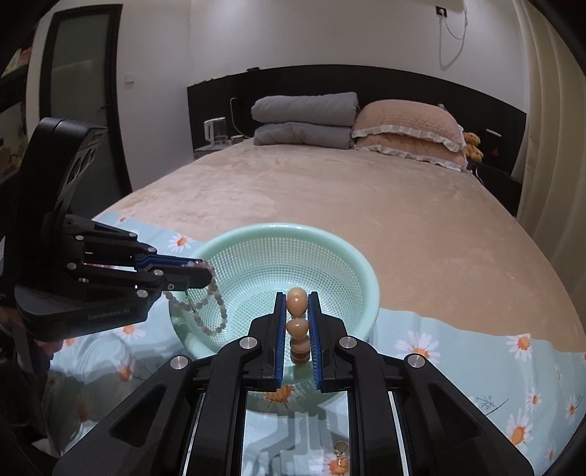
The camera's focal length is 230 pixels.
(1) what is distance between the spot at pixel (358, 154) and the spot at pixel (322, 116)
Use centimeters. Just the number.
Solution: 31.5
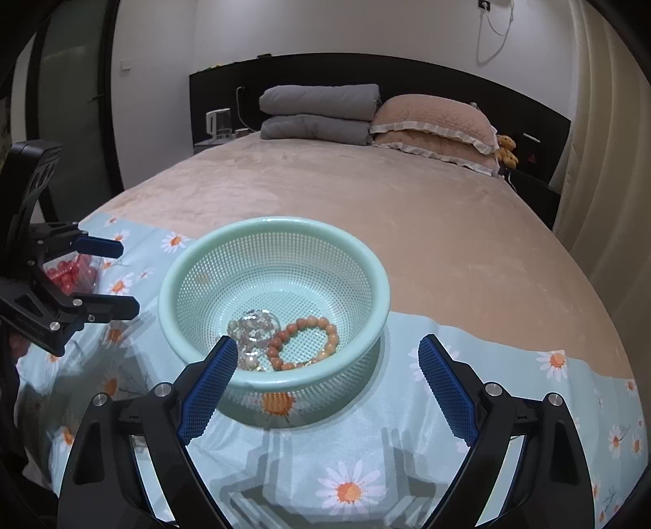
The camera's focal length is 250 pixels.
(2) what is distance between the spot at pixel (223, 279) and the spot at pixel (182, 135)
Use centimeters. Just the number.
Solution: 220.5
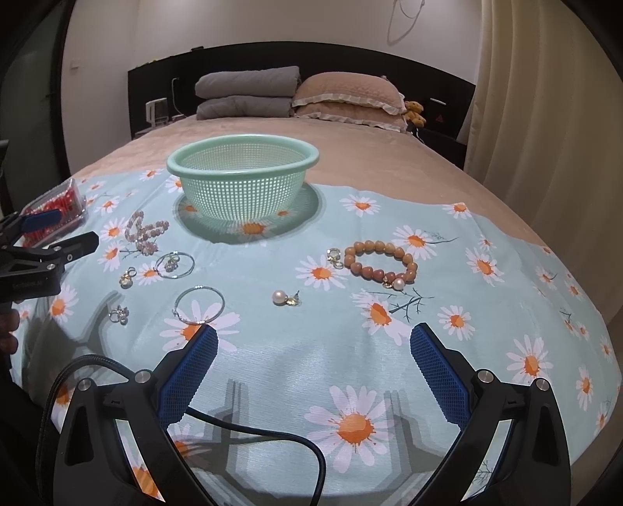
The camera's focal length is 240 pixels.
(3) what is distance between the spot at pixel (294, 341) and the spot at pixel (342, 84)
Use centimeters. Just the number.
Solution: 145.6
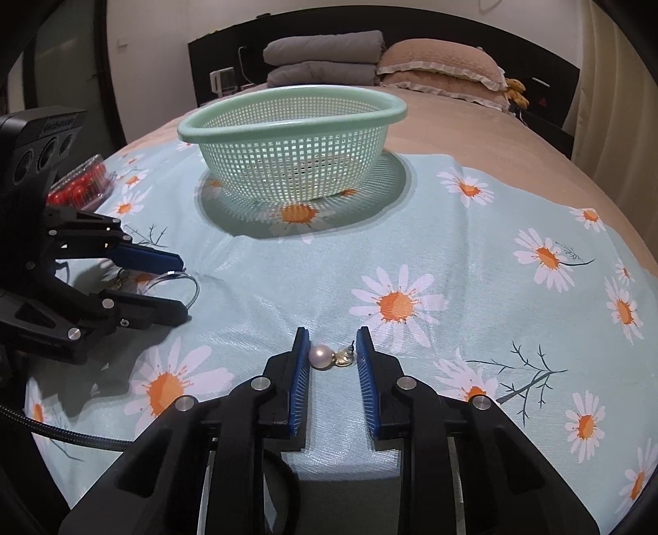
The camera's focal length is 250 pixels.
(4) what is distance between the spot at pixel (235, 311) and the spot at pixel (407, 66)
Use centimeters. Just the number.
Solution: 136.7
